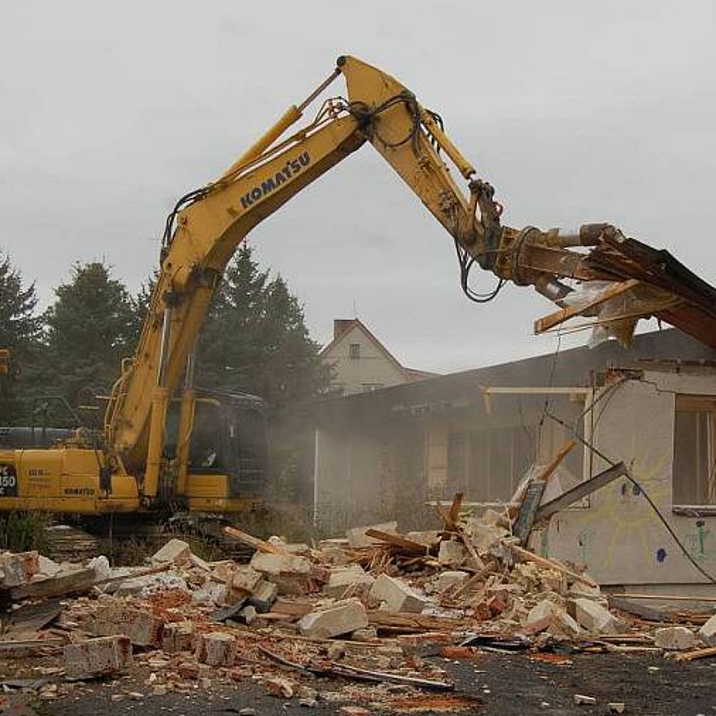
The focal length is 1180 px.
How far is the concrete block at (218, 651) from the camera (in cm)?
955.5
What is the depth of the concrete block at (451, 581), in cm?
1307.0
